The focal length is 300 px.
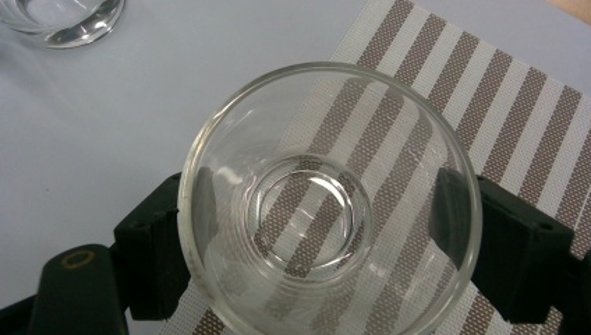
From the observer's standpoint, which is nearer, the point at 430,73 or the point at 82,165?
the point at 82,165

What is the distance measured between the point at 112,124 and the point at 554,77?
258mm

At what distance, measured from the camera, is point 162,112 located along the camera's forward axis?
0.17 meters

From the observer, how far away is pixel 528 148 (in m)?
0.17

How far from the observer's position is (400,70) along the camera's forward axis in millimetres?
177

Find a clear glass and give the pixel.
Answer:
(328, 203)

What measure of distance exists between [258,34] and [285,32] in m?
0.02

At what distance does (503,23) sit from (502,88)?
46mm

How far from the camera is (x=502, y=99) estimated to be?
0.580 ft

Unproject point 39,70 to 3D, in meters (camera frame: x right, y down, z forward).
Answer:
(-0.141, -0.053, 0.166)

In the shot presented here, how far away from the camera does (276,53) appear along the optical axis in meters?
0.17

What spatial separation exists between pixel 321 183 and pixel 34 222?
14.4 cm

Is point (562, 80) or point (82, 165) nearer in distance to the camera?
point (82, 165)

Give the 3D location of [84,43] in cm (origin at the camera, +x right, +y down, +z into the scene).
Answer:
(-11.9, -6.9, 17.0)

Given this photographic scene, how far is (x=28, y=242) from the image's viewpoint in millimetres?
147

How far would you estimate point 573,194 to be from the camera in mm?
167

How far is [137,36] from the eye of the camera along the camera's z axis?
17.4 centimetres

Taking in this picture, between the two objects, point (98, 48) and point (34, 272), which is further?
point (98, 48)

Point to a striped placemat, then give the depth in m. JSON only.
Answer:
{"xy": [502, 105], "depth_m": 0.176}
